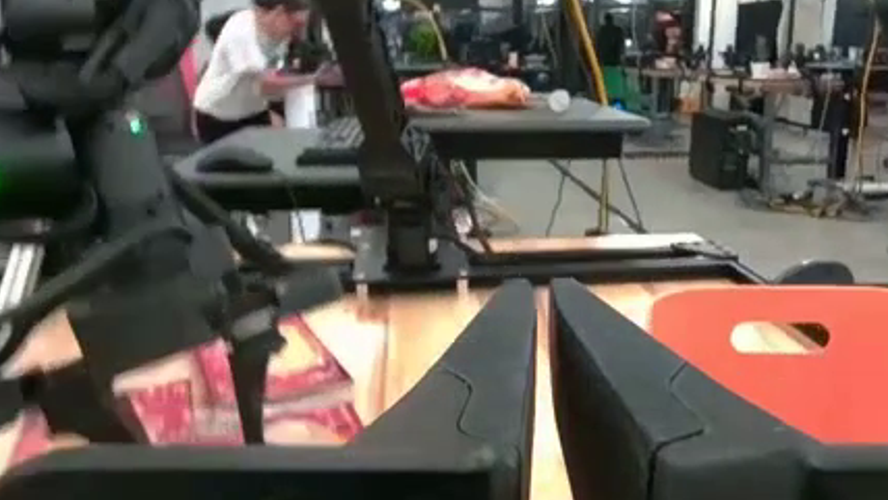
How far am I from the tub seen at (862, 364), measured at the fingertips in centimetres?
37.6
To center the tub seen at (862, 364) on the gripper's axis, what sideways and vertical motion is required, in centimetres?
21.7 to the right / 18.6 down
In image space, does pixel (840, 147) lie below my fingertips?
no
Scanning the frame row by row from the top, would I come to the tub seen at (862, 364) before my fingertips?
no
